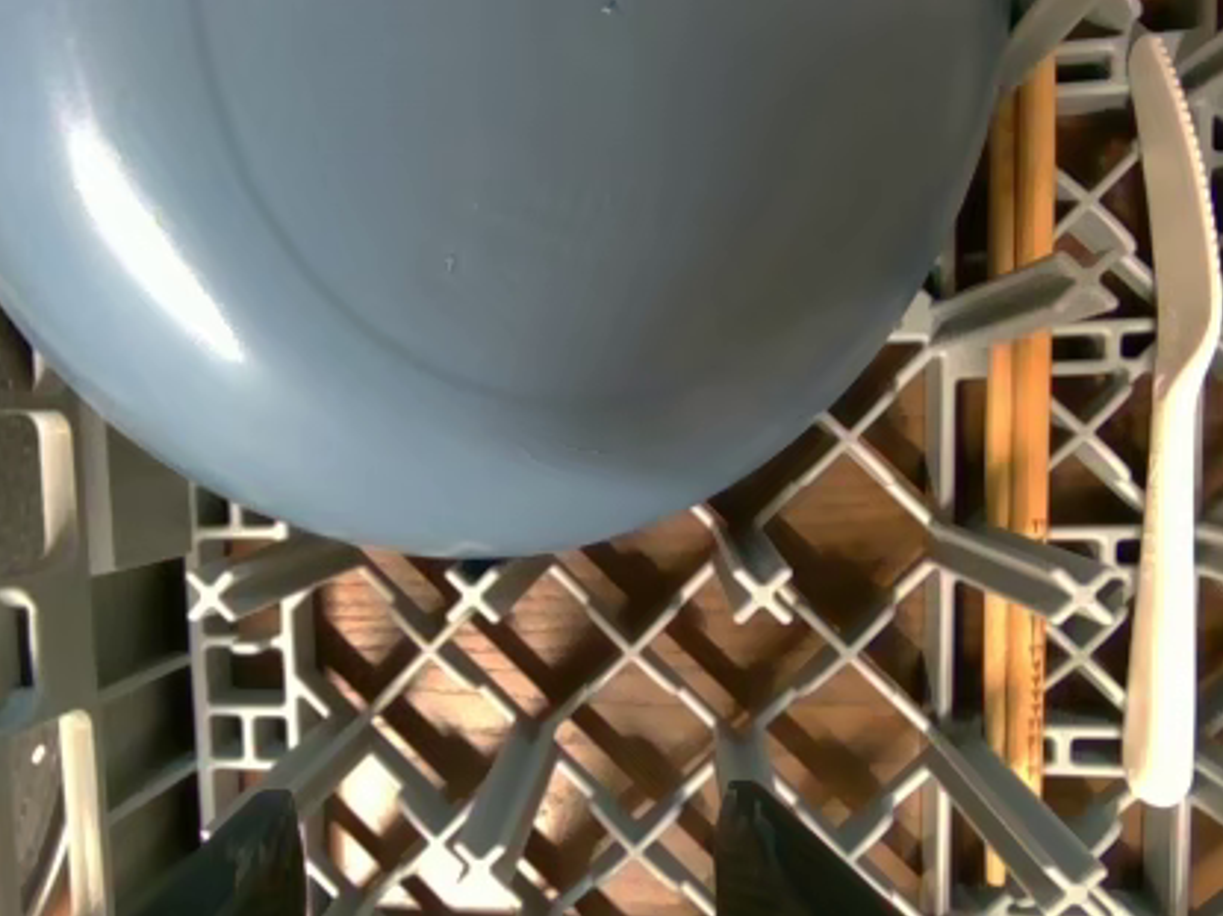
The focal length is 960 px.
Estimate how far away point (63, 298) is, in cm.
14.2
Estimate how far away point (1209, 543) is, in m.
0.208
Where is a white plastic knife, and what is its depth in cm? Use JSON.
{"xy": [1159, 687], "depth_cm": 21.4}
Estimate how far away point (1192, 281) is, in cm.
20.4
